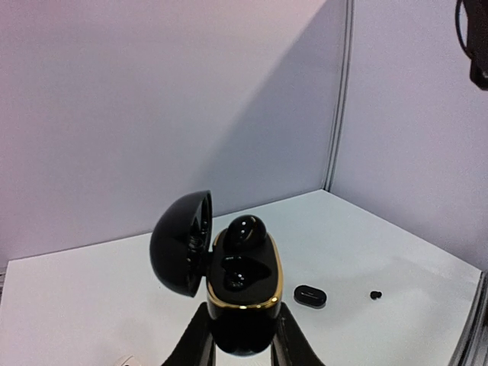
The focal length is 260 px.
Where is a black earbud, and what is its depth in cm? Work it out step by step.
Pixel: (246, 232)
Edge pixels: (225, 234), (266, 234)
Size in pixels = 266 - 225 = 41 px
Actual size ≈ 1.4 cm
Distance from the camera = focal length * actual size / size in pixels = 260 * 1.4 / 41 = 8.9 cm
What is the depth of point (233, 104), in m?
0.681
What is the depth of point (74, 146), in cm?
47.8
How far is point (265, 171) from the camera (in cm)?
83.9
